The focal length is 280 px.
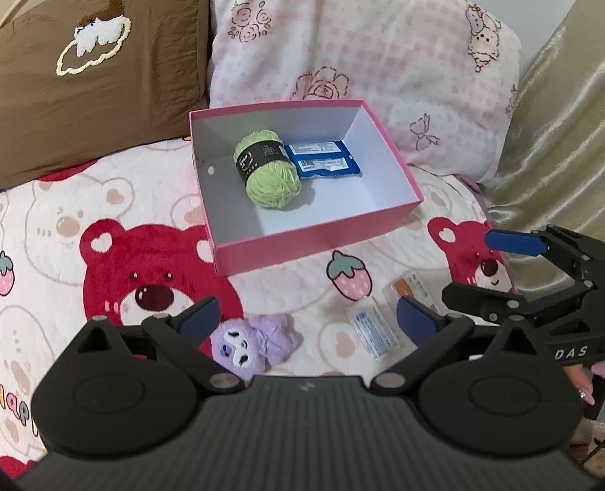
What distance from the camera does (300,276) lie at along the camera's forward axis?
387 mm

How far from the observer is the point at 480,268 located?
1.508ft

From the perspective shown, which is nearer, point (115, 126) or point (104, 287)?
point (104, 287)

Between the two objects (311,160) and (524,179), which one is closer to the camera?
(311,160)

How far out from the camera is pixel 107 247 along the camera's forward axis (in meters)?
0.327

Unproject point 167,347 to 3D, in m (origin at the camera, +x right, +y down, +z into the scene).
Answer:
(-0.039, 0.033, 0.069)

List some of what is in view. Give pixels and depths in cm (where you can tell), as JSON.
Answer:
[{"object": "orange-topped packet", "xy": [409, 288]}, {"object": "small white-and-blue packet", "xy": [372, 331], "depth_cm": 35.1}]

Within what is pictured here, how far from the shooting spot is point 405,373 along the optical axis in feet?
0.199

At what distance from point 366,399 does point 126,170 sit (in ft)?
1.521

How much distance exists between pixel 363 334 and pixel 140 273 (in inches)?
12.05

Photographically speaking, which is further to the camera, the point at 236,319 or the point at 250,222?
the point at 250,222

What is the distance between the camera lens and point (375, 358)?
13.44 inches

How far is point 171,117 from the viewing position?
384 mm

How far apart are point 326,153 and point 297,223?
13.6cm

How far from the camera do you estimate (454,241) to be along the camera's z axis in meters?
0.474

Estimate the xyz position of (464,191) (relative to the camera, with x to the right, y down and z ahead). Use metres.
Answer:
(0.345, -0.089, 0.538)

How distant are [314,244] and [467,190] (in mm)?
395

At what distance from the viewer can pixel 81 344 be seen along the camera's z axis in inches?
2.38
